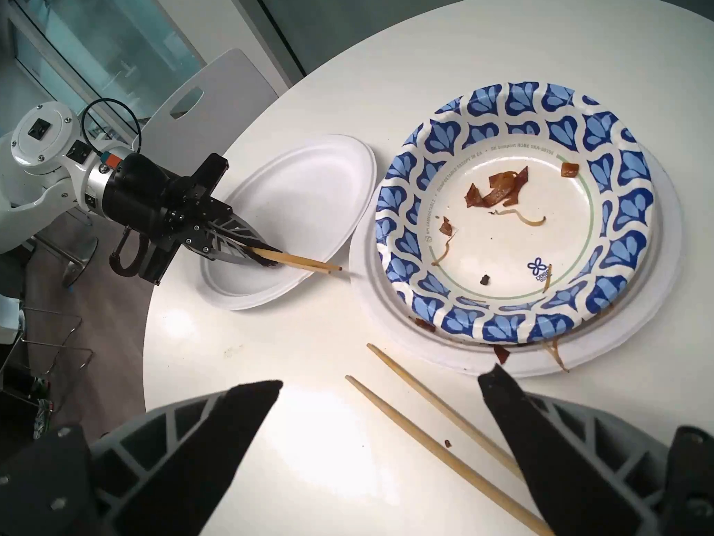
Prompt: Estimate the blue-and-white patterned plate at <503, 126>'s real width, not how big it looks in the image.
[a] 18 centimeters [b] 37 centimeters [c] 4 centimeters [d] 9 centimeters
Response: [a] 18 centimeters

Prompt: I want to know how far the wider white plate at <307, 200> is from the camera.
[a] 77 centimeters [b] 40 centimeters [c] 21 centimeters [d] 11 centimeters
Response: [b] 40 centimeters

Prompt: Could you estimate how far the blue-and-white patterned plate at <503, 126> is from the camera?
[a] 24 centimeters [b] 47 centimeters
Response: [a] 24 centimeters

